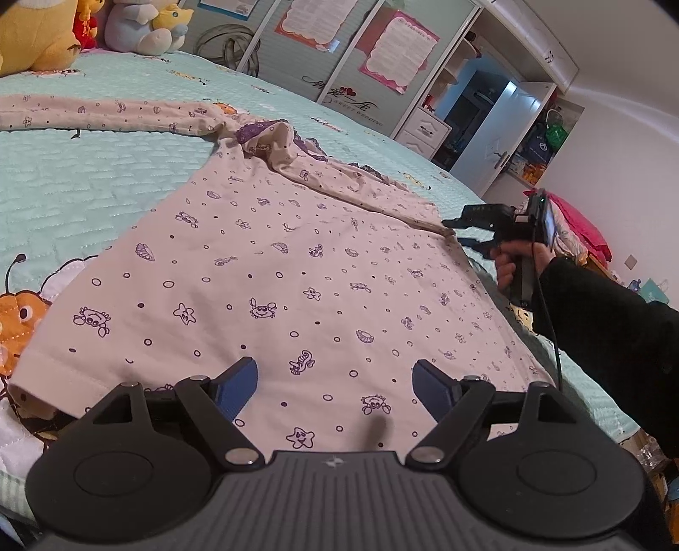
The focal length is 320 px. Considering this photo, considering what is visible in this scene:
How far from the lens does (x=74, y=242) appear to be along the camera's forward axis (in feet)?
0.45

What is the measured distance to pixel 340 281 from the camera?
247mm

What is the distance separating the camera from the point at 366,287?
26.0 centimetres

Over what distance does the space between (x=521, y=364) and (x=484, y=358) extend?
0.242ft

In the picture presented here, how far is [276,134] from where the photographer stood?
36.9cm

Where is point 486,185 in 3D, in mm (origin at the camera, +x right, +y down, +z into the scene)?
(1471, -982, 2674)

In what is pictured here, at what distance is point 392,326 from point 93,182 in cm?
26.5

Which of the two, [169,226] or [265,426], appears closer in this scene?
[265,426]

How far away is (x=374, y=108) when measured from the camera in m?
2.25

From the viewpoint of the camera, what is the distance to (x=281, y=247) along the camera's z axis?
0.23 m

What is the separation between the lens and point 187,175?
26.7 cm

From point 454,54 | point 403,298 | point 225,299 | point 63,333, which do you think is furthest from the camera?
point 454,54

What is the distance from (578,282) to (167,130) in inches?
22.21

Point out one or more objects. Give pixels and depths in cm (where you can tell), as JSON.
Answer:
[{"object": "grey-green wardrobe doors", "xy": [293, 68], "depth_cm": 196.3}, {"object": "white open door", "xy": [515, 131], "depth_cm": 243.6}, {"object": "mint-green quilted bedspread", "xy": [106, 178], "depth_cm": 19.9}, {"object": "big yellow plush", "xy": [33, 38]}]

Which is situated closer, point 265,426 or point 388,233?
point 265,426

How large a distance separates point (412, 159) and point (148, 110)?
1.19 metres

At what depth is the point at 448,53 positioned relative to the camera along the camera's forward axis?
1.94 meters

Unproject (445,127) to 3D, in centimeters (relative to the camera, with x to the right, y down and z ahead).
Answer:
(98.0, -140.3, 239.1)
